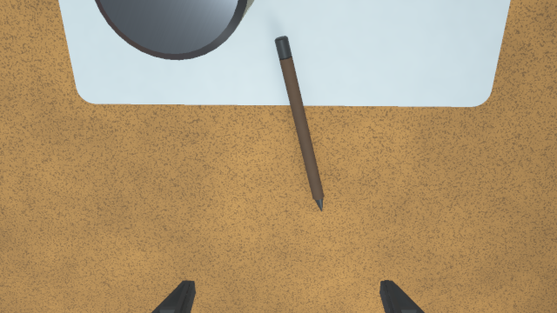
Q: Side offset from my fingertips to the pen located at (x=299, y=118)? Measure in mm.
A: Roughly 10mm to the right.
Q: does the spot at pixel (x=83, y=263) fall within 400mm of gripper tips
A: yes
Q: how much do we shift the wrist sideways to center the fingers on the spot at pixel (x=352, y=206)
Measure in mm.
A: From here, 56mm to the right.
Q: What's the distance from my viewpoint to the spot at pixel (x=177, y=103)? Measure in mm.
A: Estimated at 344mm.
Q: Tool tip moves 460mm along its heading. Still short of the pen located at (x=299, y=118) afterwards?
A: no
